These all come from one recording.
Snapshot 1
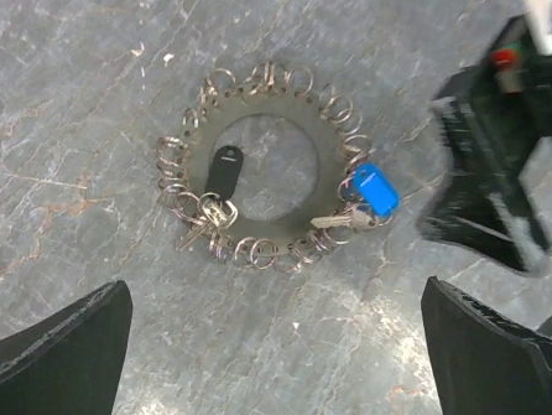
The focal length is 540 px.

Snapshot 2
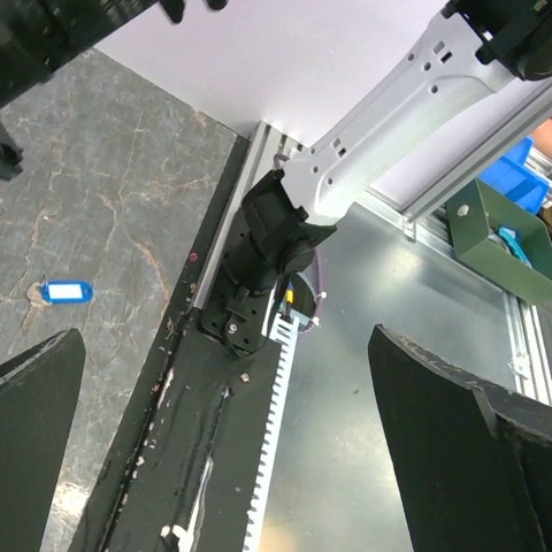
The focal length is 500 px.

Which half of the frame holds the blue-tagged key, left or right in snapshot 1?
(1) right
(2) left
(1) right

